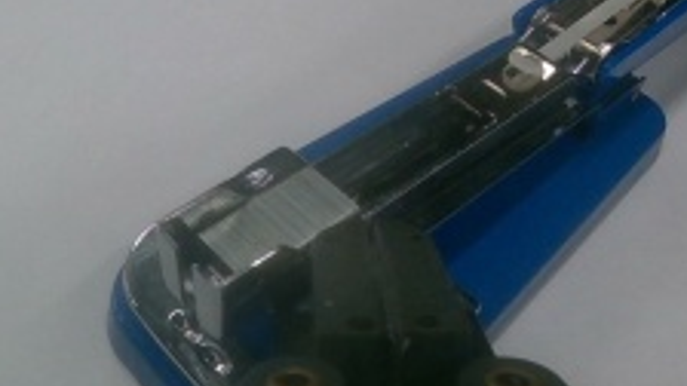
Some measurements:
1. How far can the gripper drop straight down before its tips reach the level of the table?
2.2 centimeters
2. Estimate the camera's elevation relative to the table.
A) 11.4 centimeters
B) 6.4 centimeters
A)
